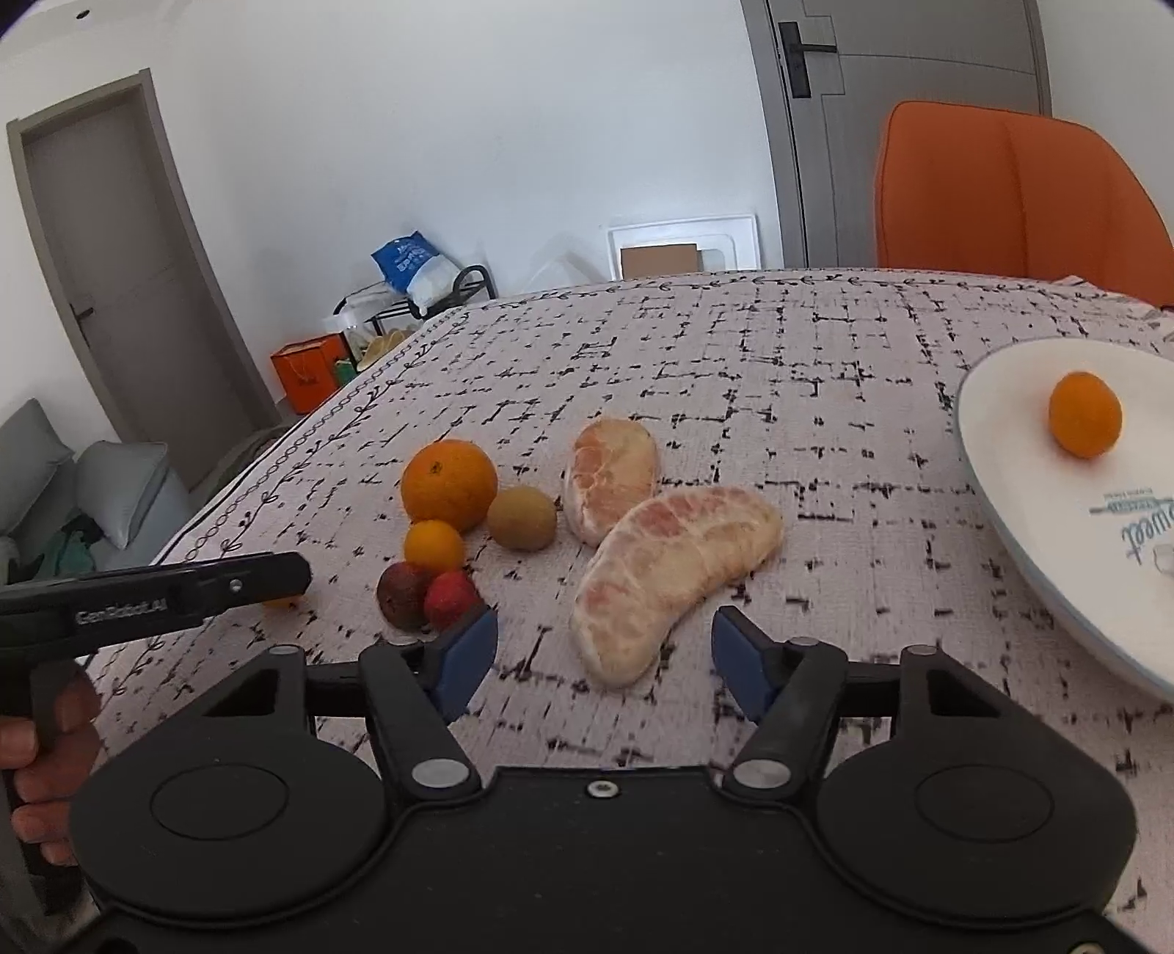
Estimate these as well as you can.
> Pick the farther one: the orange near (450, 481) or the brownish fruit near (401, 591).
orange
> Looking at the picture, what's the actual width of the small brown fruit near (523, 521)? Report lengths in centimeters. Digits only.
2.7
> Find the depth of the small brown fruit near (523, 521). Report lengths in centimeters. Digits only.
20.8
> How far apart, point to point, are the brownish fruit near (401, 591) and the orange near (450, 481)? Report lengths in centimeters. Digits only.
5.2
